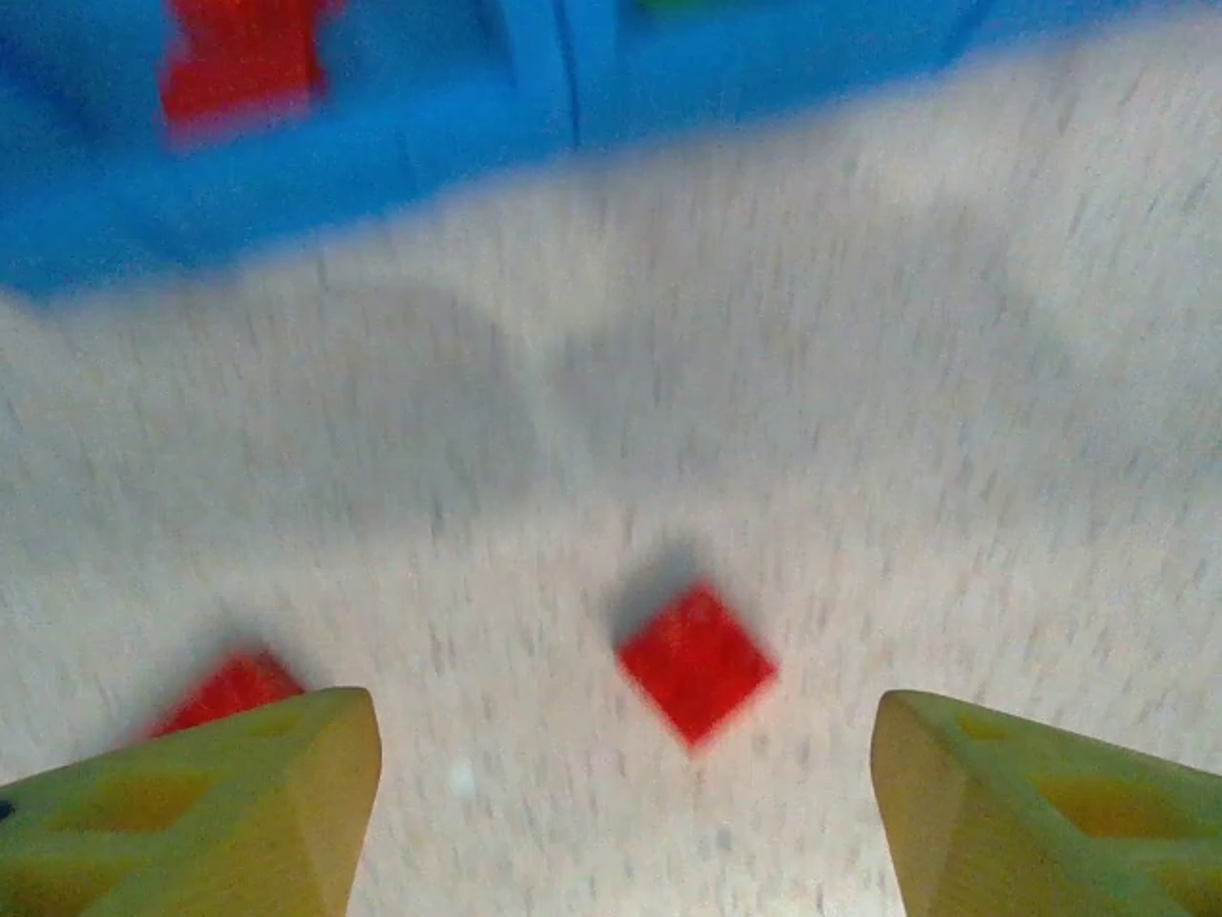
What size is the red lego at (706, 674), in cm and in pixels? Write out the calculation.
True size ~ 3.0 cm
Opposite edges: (658, 617), (735, 709)
Size in the image = sqrt((735 - 658)**2 + (709 - 617)**2) = 120 px
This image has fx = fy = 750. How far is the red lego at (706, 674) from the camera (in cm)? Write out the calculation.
Distance = focal length * true size / size in the image = 750 * 3.0 / 120 = 18.8 cm
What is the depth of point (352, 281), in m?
0.23
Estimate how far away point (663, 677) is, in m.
0.19
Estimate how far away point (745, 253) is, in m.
0.23
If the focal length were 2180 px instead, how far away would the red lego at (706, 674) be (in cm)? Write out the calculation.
Distance = focal length * true size / size in the image = 2180 * 3.0 / 120 = 54.5 cm
